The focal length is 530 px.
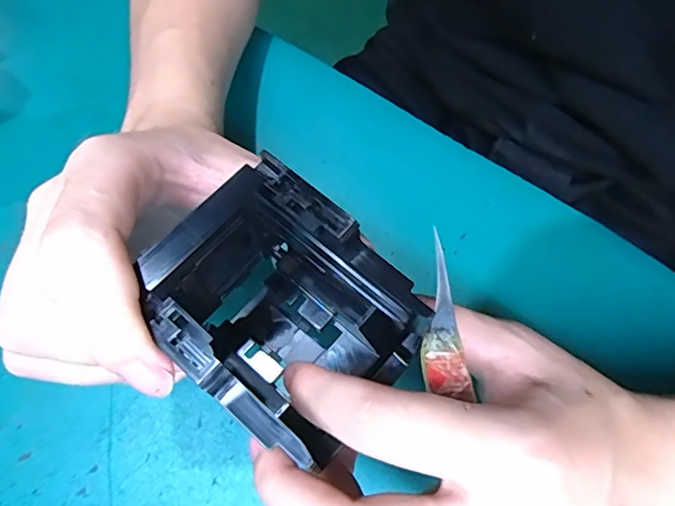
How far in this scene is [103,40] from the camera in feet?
1.18

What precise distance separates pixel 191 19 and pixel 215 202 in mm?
164

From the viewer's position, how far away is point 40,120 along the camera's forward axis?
334mm

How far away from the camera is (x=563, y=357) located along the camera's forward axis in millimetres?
182

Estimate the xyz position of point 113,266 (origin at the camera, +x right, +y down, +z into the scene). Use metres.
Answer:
(-0.056, 0.003, 0.134)

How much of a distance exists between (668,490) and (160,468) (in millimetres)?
219

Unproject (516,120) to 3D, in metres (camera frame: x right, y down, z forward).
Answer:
(0.126, -0.094, 0.370)

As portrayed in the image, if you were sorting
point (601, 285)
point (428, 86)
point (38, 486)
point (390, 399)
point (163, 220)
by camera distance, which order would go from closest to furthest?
1. point (390, 399)
2. point (163, 220)
3. point (38, 486)
4. point (601, 285)
5. point (428, 86)

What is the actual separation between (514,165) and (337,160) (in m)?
0.14

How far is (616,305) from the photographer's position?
0.29 metres

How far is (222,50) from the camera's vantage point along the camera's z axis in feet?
0.93

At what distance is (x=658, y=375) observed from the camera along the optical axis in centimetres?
26.8

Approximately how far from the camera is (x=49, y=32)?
1.184 feet

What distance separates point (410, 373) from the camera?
196mm

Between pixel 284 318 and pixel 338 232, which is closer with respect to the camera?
pixel 338 232

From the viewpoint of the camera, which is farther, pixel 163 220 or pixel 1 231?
pixel 1 231

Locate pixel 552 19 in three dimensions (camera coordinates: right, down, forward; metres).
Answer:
(0.119, -0.128, 0.287)

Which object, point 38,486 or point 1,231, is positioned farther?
point 1,231

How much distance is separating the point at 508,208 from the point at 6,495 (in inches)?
11.95

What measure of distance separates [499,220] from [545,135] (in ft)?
0.29

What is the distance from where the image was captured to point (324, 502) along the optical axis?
153mm

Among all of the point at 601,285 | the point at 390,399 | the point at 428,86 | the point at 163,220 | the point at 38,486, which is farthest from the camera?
the point at 428,86

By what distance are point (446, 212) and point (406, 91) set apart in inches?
6.81
